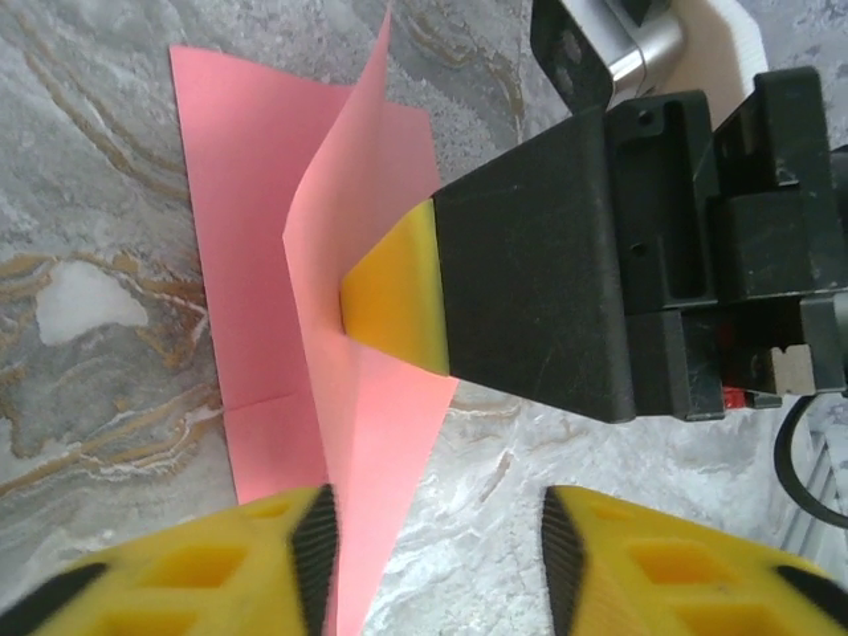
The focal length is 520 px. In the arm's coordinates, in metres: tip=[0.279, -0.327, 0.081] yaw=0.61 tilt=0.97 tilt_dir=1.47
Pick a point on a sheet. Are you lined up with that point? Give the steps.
Sheet: pixel (347, 252)
Where the gripper would land if it went straight down: (269, 489)
Gap right in the picture ~ 0.013 m
Gap up in the picture ~ 0.067 m
Picture right, in the arm's axes = (cos(yaw), sin(yaw)) = (cos(0.61), sin(0.61)) = (0.820, 0.573)
Picture up, in the arm's axes = (-sin(yaw), cos(yaw)) = (-0.573, 0.820)
Move = gap right * picture right + gap up * picture up = 0.013 * (0.820, 0.573) + 0.067 * (-0.573, 0.820) = (-0.028, 0.062) m
Goal = tip + move = (0.279, -0.327) + (-0.028, 0.062) = (0.251, -0.265) m
Distance to move = sqrt((-0.028)**2 + 0.062**2) = 0.068 m
Lined up (within 0.02 m)? 0.068 >= 0.02, so no
